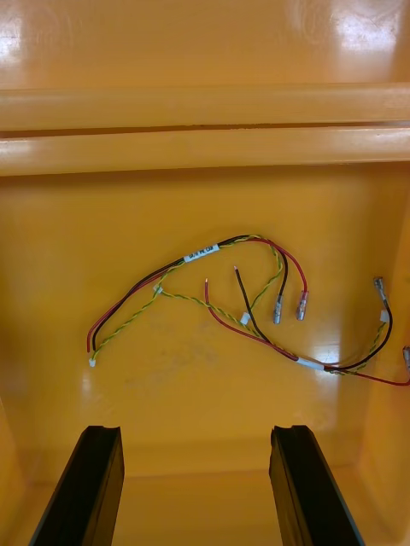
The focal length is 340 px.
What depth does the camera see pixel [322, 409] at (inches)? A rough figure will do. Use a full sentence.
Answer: The range from the camera to pixel [322, 409] is 11 in.
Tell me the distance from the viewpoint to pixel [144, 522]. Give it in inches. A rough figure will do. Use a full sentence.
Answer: From where the picture was taken, pixel [144, 522] is about 11 in away.
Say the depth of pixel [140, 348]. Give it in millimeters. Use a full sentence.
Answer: The distance between the lens and pixel [140, 348] is 250 mm.
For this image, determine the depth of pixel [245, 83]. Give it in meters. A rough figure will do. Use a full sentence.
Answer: From where the picture was taken, pixel [245, 83] is about 0.19 m away.
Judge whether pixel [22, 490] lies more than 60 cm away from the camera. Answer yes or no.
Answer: No.
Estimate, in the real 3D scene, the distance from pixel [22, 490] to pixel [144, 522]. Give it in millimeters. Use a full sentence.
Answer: The distance separating pixel [22, 490] and pixel [144, 522] is roughly 111 mm.
